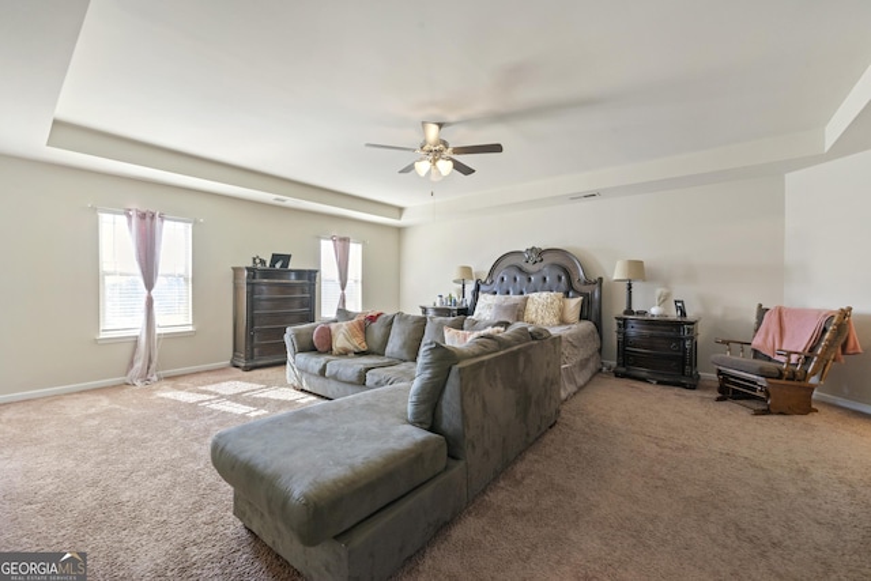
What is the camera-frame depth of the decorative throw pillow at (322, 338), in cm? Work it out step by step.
Edge pixels: (322, 324), (322, 353)
Real span across the view: about 33.4 cm
Span in pixels = 353 - 324 = 29 px
Focal length: about 370 px
Depth = focal length * real span / span in pixels = 370 * 33.4 / 29 = 426.1 cm
